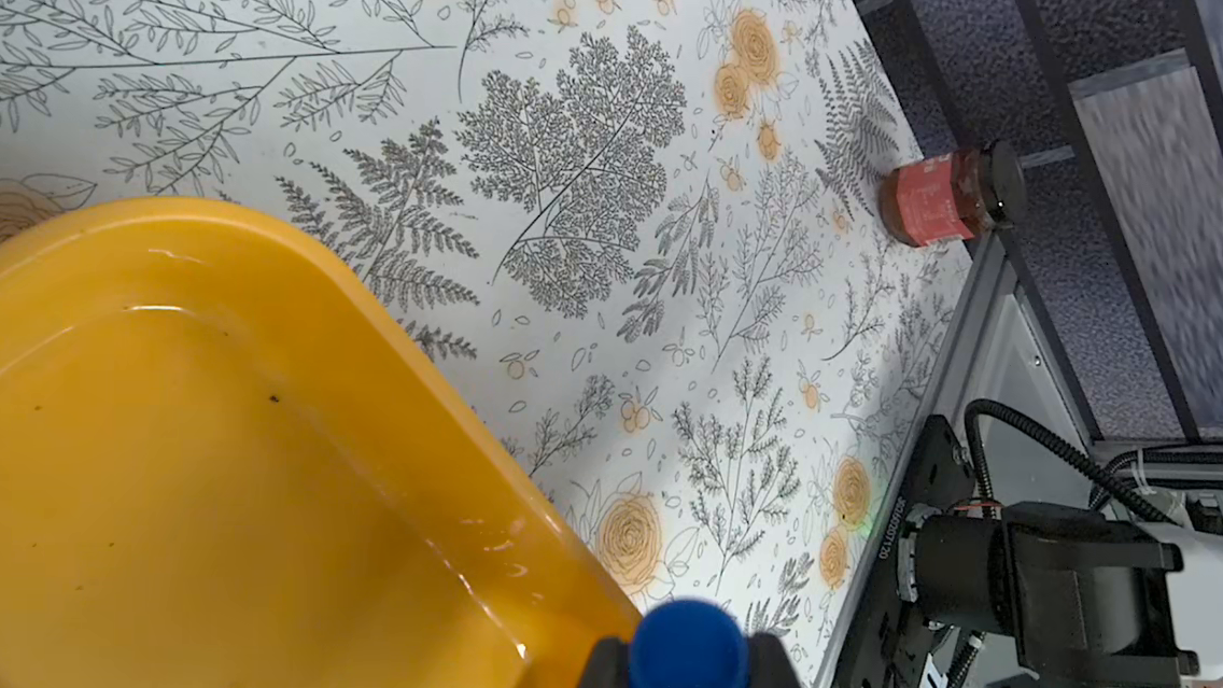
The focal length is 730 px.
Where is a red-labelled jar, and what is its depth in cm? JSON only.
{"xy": [949, 197], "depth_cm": 47.9}
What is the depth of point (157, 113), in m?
0.23
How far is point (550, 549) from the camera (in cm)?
22.9
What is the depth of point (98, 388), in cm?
20.3
